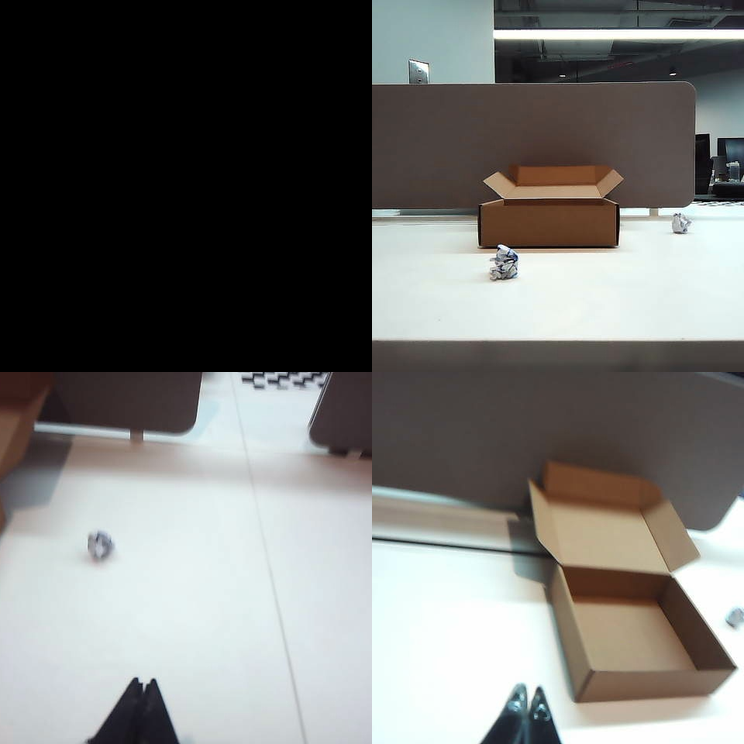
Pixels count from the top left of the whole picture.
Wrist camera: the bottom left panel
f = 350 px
The gap from the gripper tips to the paper ball seen at (x=99, y=545) is around 0.356 m.
